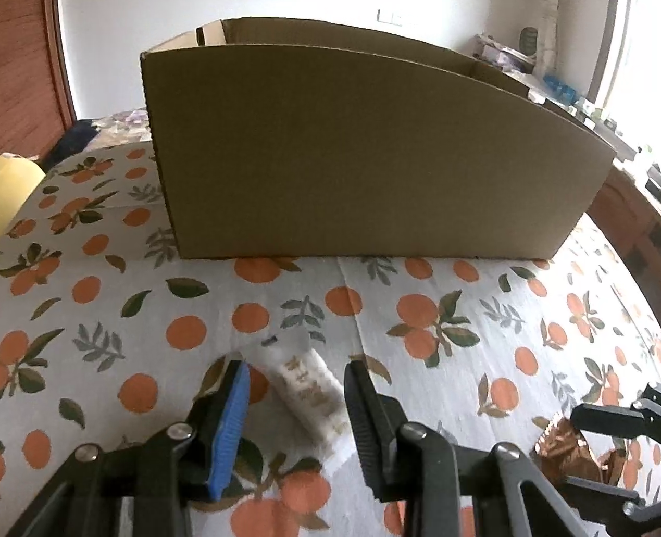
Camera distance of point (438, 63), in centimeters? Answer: 30.8 cm or so.
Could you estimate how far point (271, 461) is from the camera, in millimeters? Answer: Estimated at 114 mm.
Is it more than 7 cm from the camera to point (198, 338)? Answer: yes
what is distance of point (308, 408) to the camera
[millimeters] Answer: 119 mm or so.
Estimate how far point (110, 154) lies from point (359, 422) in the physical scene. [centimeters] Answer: They're about 34.0 cm apart.
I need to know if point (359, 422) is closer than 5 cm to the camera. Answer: no
